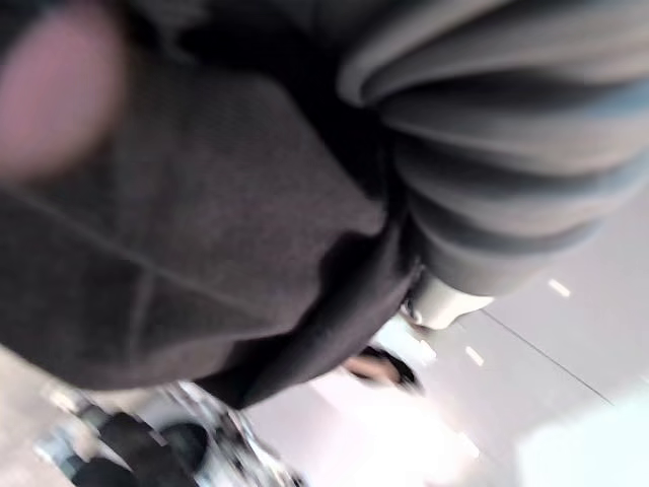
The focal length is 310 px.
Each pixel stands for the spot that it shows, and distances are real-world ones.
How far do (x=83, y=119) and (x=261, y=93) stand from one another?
0.041 metres

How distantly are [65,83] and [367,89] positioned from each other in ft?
0.226

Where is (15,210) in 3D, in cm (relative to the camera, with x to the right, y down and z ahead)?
(-6.5, -0.9, 6.2)

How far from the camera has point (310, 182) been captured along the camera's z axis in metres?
0.084

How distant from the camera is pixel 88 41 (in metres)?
0.069

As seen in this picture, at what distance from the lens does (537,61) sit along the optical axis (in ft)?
0.165

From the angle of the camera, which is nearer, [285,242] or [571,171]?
[571,171]

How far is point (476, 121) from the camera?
0.061 metres

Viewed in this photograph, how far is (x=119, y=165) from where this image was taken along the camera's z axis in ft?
0.219

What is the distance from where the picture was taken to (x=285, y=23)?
68mm

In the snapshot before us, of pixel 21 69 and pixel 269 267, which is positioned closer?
pixel 21 69

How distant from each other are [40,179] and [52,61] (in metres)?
0.025

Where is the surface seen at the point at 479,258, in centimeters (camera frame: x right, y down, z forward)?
(4.1, 0.1, 8.7)

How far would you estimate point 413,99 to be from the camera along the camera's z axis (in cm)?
6.7

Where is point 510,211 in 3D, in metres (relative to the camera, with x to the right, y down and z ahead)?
(0.042, -0.010, 0.072)

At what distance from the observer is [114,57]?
7.4 centimetres

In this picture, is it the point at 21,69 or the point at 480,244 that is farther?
the point at 480,244

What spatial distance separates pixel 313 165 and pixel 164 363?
6.7cm

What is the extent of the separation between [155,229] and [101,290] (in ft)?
0.069

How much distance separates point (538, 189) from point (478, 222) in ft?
0.051

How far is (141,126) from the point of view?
2.88 inches
